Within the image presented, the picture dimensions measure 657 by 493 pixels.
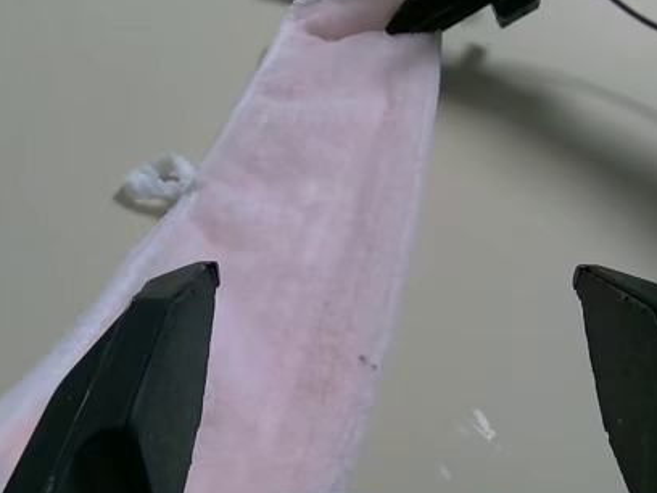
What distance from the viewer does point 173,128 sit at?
367mm

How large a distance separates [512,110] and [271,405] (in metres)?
0.28

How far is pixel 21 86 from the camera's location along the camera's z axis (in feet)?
1.27

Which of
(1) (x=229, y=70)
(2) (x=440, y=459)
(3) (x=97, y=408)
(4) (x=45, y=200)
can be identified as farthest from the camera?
(1) (x=229, y=70)

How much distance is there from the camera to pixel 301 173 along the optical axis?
1.086 feet

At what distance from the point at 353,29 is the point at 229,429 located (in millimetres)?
326

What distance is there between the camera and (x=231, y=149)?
1.139 feet

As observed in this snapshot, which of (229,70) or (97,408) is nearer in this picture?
(97,408)

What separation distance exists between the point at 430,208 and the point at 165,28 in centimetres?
25.9

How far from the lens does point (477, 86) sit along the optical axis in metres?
0.44

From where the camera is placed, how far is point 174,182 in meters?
0.33

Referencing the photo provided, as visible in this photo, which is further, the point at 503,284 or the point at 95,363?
the point at 503,284

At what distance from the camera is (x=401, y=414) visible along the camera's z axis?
0.775 feet

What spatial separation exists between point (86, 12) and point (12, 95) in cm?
12.2

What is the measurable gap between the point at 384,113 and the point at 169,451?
1.035ft

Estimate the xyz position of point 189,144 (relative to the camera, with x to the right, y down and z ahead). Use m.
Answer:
(-0.078, -0.057, 0.358)

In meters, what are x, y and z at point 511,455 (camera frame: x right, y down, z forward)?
(0.067, 0.077, 0.229)

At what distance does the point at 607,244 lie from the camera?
0.32 meters

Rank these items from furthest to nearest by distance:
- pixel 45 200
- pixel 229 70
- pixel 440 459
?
pixel 229 70
pixel 45 200
pixel 440 459

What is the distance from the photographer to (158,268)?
27.6 cm

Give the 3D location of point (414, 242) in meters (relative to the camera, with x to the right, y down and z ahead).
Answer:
(0.040, -0.002, 0.302)

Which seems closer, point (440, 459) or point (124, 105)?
point (440, 459)

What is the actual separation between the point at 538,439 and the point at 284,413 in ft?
0.32
